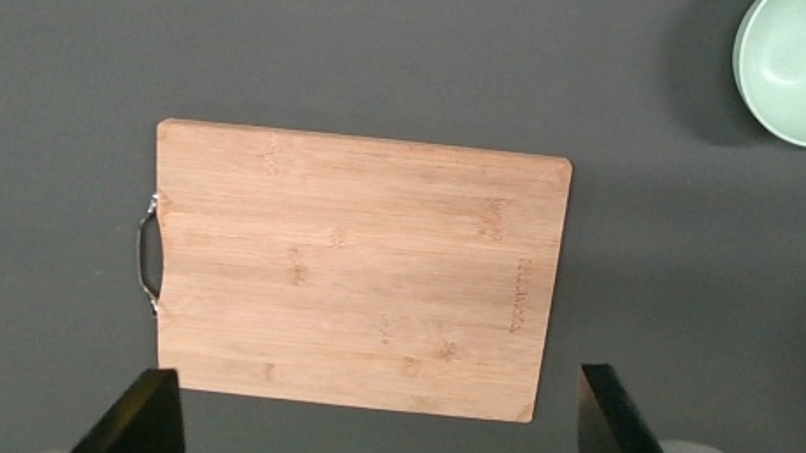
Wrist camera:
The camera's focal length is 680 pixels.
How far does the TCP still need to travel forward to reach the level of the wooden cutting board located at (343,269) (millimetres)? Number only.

401

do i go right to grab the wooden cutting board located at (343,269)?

No.

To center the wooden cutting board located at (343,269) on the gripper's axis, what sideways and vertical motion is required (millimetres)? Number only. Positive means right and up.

(-59, -70)

